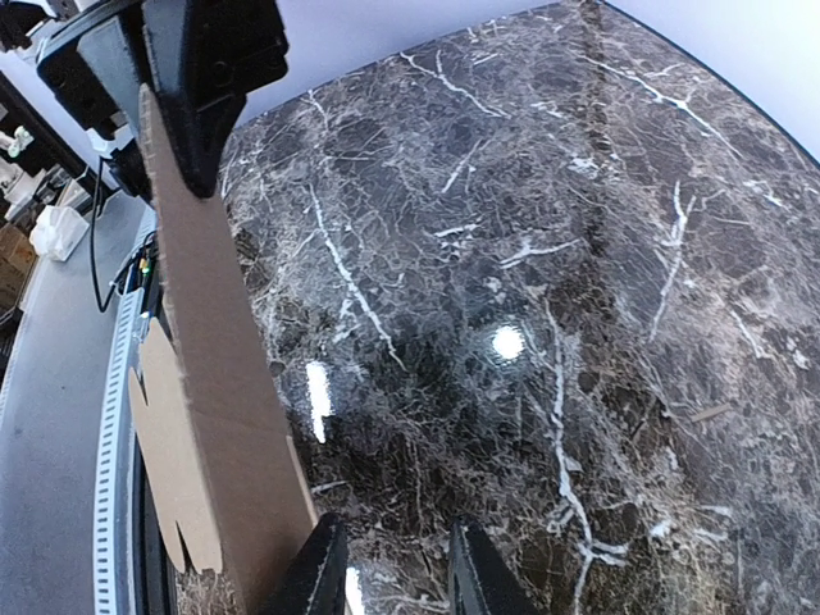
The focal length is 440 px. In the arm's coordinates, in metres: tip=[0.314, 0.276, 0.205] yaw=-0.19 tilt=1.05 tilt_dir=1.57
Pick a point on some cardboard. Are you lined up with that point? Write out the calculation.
Cardboard: pixel (246, 468)
Spot straight below the gripper: (493, 546)
Error right in the picture ≈ -0.029 m
Error up in the picture ≈ 0.012 m
Picture right, in the arm's axes = (cos(yaw), sin(yaw)) = (cos(-0.19), sin(-0.19)) = (0.982, -0.189)
Picture up, in the arm's axes = (-sin(yaw), cos(yaw)) = (0.189, 0.982)
Move = error right × picture right + error up × picture up = -0.029 × (0.982, -0.189) + 0.012 × (0.189, 0.982) = (-0.026, 0.017) m
Goal = tip + move = (0.314, 0.276) + (-0.026, 0.017) = (0.288, 0.293) m
Length of the move = √((-0.026)² + 0.017²) = 0.031 m
Lined up (within 0.02 m)? 0.031 ≥ 0.02, so no
